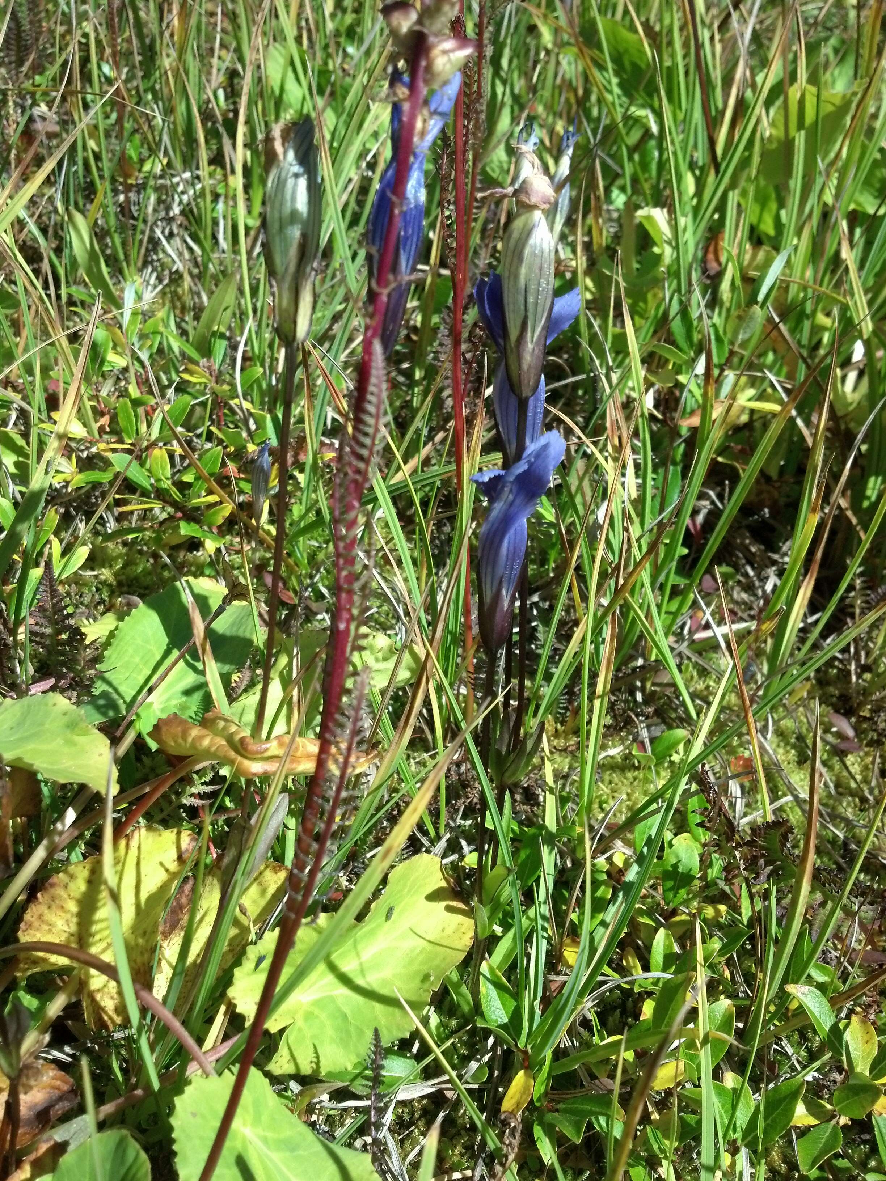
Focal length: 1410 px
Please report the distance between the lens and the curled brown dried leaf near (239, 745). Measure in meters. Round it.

about 0.28 m

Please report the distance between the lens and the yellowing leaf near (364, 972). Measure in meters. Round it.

about 0.31 m

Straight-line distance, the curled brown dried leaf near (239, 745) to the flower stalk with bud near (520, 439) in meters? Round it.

about 0.08 m

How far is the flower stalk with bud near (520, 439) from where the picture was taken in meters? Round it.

about 0.28 m

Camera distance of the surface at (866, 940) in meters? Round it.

about 0.35 m

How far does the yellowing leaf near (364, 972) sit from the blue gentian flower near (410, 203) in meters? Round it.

about 0.16 m

